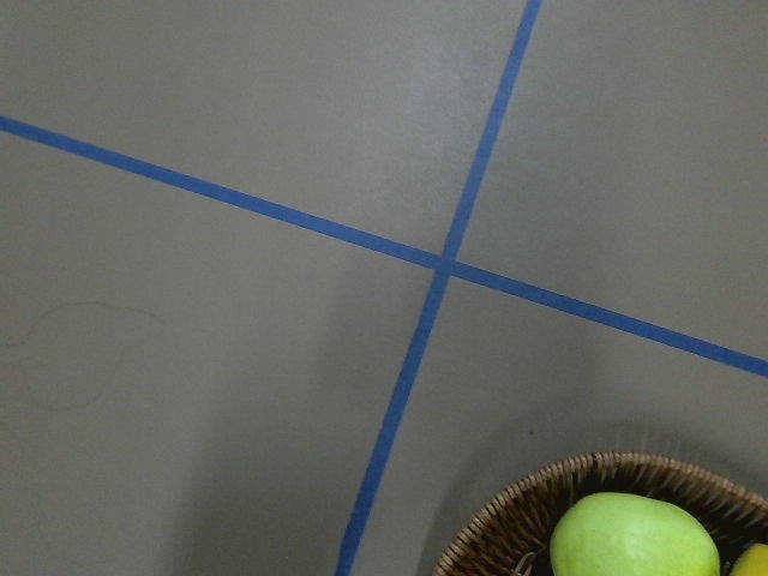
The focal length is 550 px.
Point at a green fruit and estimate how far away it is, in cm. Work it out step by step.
Pixel: (612, 534)
Edge pixels: (553, 534), (707, 534)
Size in the image = 707 - 553 = 154 px
Physical size: about 7.1 cm
Distance = focal length * physical size / size in the image = 550 * 7.1 / 154 = 25.4 cm
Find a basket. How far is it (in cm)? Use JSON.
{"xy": [505, 539], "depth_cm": 29.7}
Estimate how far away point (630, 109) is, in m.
0.388
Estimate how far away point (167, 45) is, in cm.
39.3
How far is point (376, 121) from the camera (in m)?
0.382
